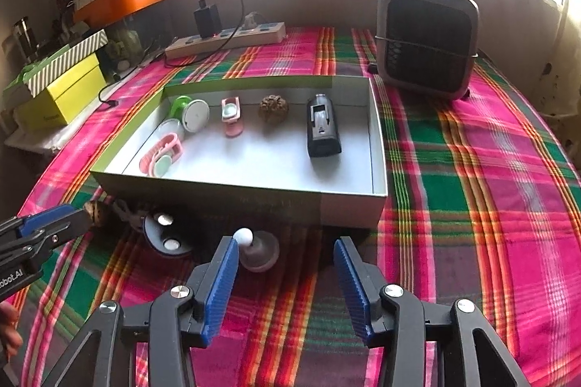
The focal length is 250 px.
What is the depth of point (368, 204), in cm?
13.6
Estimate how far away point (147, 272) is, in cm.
15.4
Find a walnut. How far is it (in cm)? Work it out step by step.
Pixel: (273, 110)
Edge pixels: (267, 124), (279, 95)
Span in the image = sqrt((279 - 267)^2 + (124 - 95)^2) = 31 px
Actual span: about 3.0 cm
Depth = focal length * actual span / span in the image = 250 * 3.0 / 31 = 24.2 cm
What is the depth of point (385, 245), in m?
0.149
